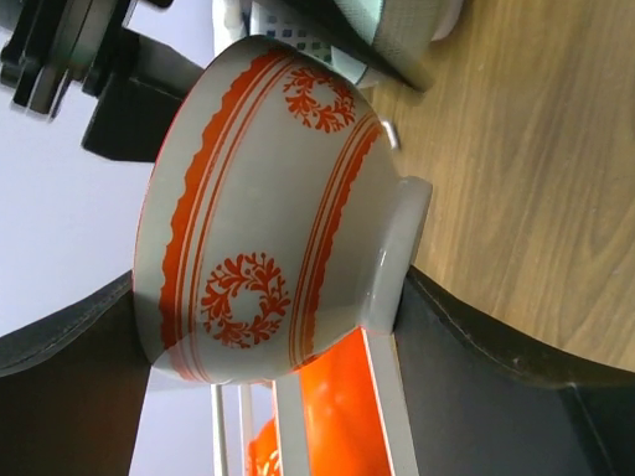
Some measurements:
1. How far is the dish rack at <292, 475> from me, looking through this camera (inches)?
9.0 inches, roughly.
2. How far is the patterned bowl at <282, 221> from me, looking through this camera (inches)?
4.3 inches, roughly.
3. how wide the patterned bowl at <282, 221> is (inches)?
Somewhere near 2.6 inches.
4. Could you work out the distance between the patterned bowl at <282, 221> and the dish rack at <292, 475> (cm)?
They're about 17.3 centimetres apart.
